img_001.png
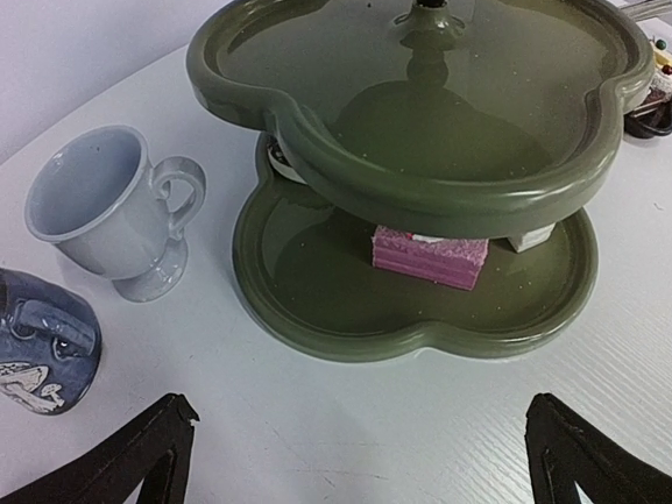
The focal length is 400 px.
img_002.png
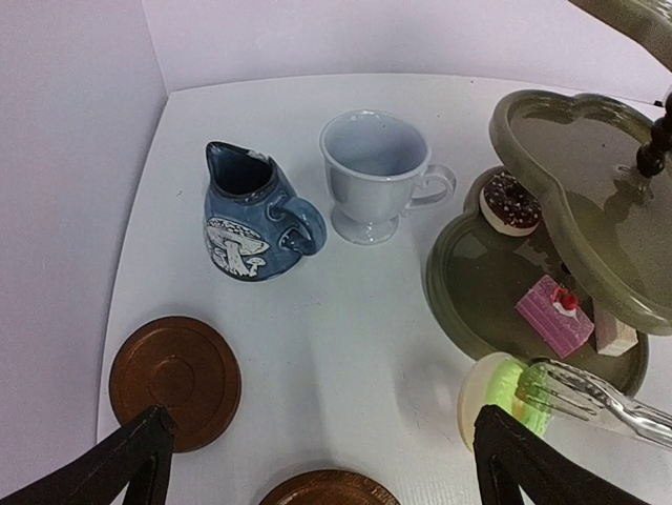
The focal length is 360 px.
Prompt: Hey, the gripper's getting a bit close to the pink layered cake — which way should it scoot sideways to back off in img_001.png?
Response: left

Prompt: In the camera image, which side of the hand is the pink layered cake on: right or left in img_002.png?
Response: right

